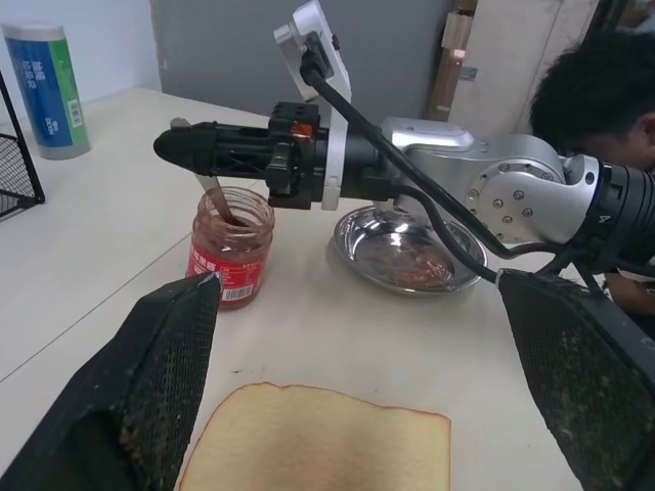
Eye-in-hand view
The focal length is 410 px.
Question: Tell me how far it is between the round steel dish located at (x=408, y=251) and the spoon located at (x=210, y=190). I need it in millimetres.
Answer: 200 mm.

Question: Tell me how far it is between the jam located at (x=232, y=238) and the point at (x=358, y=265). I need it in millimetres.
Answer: 117 mm.

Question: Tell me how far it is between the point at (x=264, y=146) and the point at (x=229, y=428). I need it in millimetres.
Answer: 159 mm.

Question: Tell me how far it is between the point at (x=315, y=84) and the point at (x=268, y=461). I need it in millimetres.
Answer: 192 mm.

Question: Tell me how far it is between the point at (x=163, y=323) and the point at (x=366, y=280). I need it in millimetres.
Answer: 291 mm.

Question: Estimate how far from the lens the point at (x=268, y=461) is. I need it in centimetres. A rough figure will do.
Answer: 21 cm.

